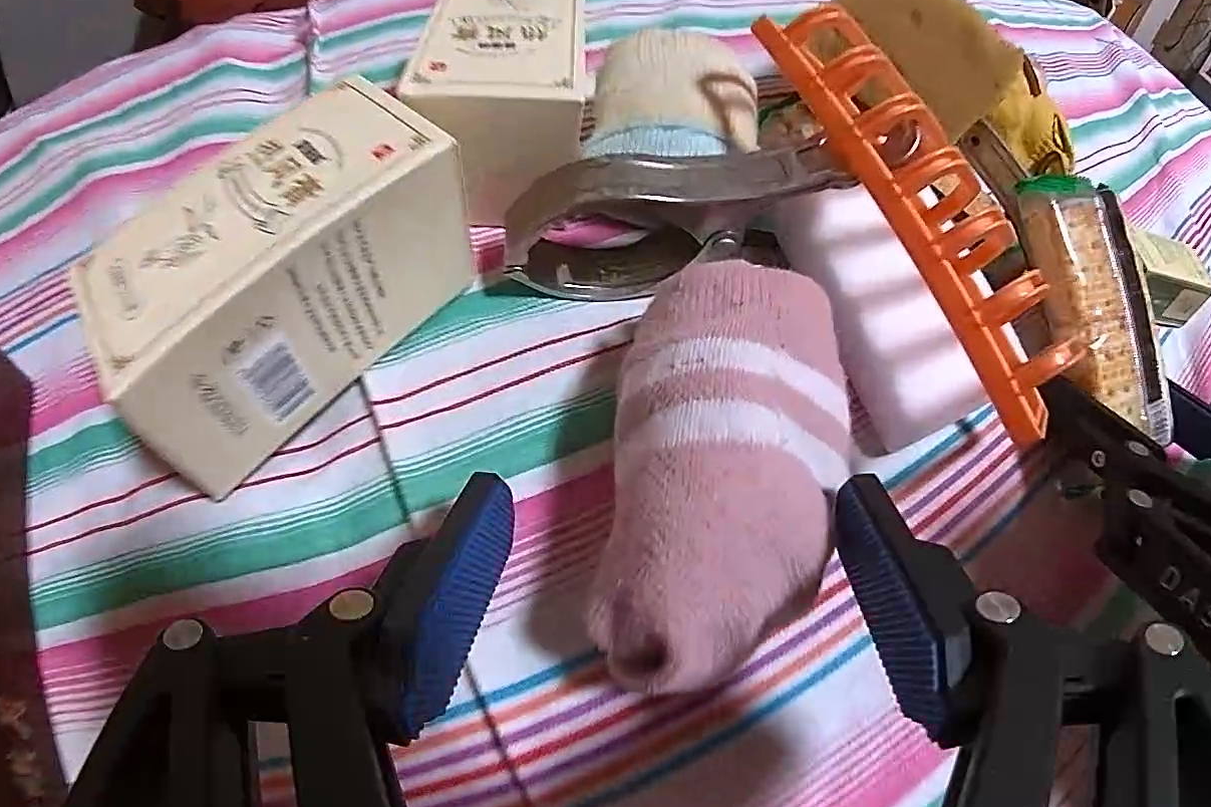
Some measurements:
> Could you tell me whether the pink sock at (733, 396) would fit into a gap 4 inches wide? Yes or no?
yes
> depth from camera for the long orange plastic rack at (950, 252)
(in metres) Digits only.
0.134
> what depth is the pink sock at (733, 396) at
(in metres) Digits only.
0.113
